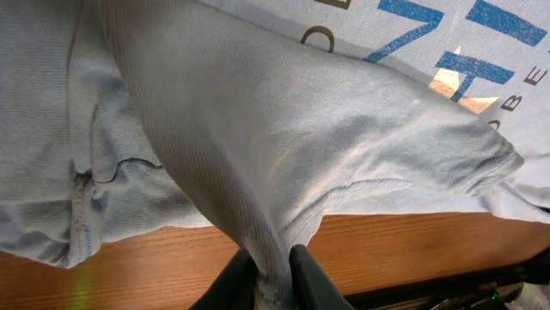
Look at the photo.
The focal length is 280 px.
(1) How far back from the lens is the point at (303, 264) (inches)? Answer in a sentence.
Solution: Looking through the camera, the point at (303, 264) is about 2.9 inches away.
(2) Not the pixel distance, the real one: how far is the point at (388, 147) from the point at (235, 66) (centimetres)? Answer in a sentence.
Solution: The direct distance between the point at (388, 147) and the point at (235, 66) works out to 8.9 centimetres.
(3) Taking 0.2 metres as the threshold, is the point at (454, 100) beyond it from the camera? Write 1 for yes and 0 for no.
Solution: 0
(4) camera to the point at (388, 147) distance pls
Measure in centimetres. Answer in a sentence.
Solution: The z-distance from the camera to the point at (388, 147) is 14.1 centimetres.
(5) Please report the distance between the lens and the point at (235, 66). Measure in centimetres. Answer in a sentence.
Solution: From where the picture was taken, the point at (235, 66) is about 9.5 centimetres away.
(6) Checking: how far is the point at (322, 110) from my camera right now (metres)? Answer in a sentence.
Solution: The distance from the camera to the point at (322, 110) is 0.118 metres.
